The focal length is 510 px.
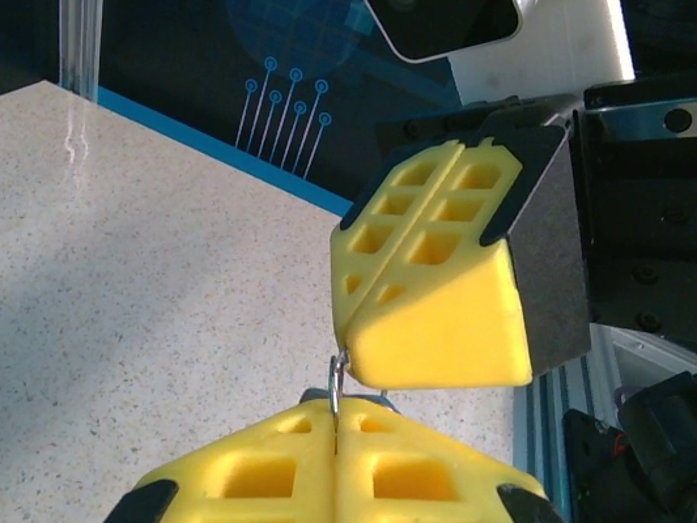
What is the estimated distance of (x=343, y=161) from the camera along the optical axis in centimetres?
69.6

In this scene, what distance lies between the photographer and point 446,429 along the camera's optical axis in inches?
18.36

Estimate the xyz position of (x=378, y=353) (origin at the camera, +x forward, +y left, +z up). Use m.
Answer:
(0.107, -0.006, -0.019)

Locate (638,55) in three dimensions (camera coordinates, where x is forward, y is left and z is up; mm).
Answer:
(182, -104, 74)

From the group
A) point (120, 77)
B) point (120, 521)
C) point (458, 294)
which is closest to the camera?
point (120, 521)

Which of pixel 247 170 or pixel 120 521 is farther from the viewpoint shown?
pixel 247 170

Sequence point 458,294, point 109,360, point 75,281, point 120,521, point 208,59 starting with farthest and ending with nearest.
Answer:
point 208,59 → point 75,281 → point 109,360 → point 458,294 → point 120,521

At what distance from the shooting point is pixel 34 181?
525mm

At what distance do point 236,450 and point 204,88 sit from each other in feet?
2.303

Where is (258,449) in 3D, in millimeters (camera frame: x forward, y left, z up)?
(73, 13, -27)

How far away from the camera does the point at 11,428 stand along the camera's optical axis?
34.0 cm

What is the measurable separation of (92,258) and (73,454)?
197 millimetres

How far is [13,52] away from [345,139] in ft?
1.428

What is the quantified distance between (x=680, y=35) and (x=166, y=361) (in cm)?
39.6

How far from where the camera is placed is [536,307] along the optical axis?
111 millimetres

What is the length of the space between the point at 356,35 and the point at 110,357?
1.470 ft

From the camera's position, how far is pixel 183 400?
40.0 cm

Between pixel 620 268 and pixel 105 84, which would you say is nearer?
pixel 620 268

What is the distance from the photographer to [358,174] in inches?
27.61

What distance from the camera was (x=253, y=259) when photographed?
55.0 cm

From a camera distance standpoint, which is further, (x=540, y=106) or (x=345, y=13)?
(x=345, y=13)

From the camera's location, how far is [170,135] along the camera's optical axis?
0.704 meters

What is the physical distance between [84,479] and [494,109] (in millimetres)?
343
